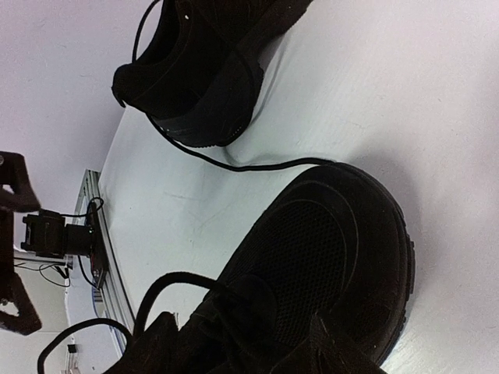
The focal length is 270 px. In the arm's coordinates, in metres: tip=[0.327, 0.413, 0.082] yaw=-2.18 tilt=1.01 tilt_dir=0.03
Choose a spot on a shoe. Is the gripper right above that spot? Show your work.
Shoe: at (196, 78)
Spot straight below the gripper: (274, 315)
Offset right in the image ≈ -0.071 m
Offset up in the image ≈ 0.163 m
Image right, in the arm's axes = (cos(yaw), sin(yaw)) = (cos(-2.18), sin(-2.18)) = (-0.572, -0.820)
Image up, in the arm's axes = (-sin(yaw), cos(yaw)) = (0.820, -0.572)
Move = offset right × image right + offset up × image up = -0.071 × (-0.572, -0.820) + 0.163 × (0.820, -0.572) = (0.174, -0.035) m
Target = tip + move = (0.327, 0.413) + (0.174, -0.035) = (0.501, 0.378) m
Length of the move = √(0.174² + (-0.035)²) = 0.177 m
Lined up (within 0.02 m)? 0.177 ≥ 0.02, so no
